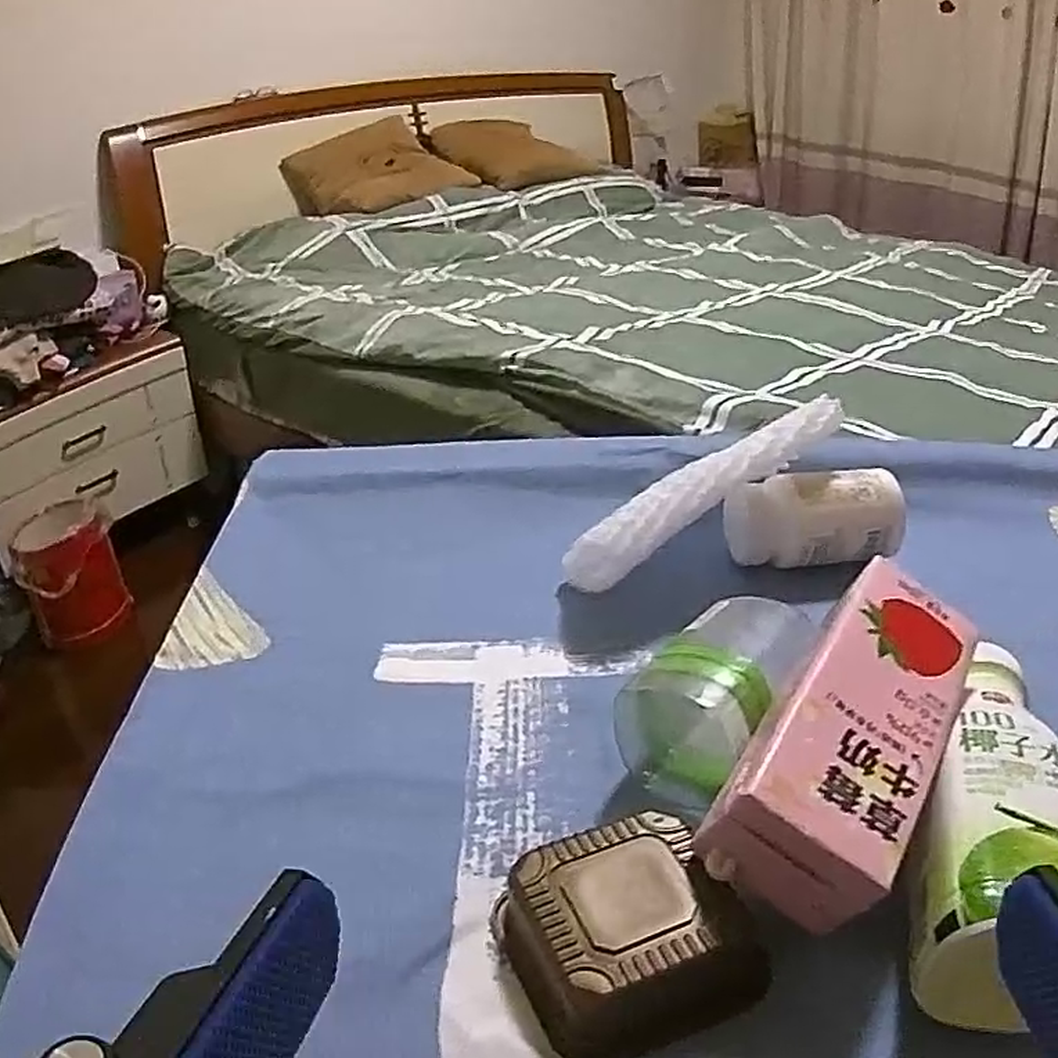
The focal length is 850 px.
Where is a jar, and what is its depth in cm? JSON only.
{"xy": [693, 695], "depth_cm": 27.4}
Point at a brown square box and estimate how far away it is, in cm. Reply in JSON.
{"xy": [629, 954], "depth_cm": 21.9}
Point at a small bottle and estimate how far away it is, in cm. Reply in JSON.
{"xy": [809, 518], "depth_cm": 39.7}
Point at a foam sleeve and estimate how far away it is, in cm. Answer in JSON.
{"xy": [700, 496], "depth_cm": 37.4}
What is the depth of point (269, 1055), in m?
0.087
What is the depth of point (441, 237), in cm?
182.5
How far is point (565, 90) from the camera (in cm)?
252.5
